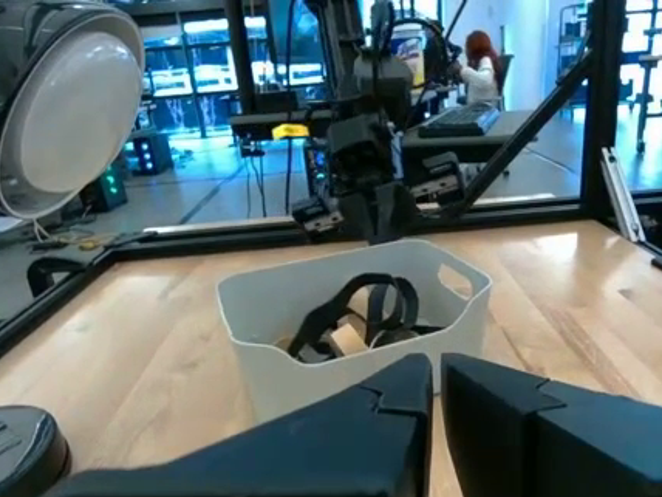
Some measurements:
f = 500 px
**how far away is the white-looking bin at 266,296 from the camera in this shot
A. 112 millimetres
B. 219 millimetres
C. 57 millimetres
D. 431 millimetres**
D

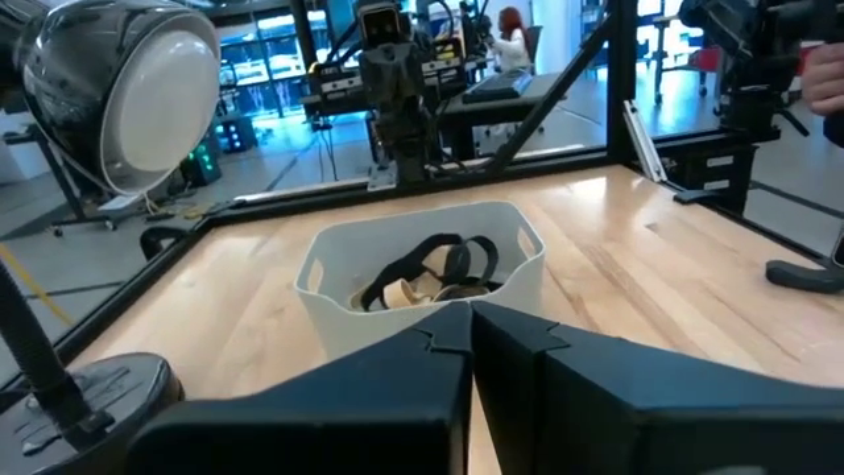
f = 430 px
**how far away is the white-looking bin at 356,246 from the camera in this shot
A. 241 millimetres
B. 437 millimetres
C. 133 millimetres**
B

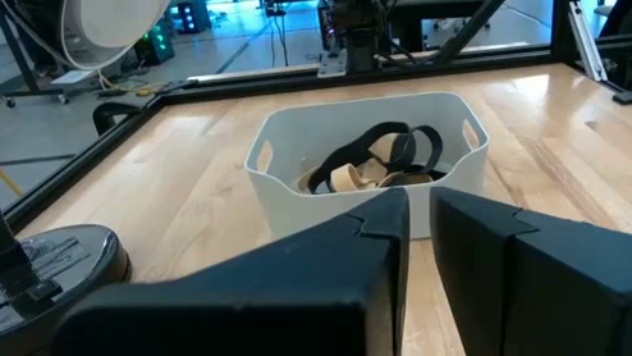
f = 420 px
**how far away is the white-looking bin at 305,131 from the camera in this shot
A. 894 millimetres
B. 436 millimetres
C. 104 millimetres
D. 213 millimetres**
B

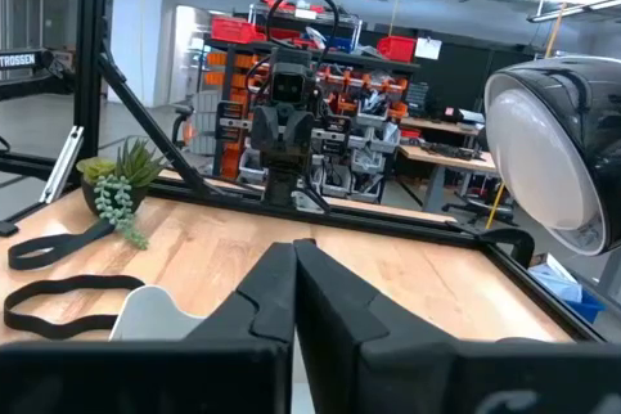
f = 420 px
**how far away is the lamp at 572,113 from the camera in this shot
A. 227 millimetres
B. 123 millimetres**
A

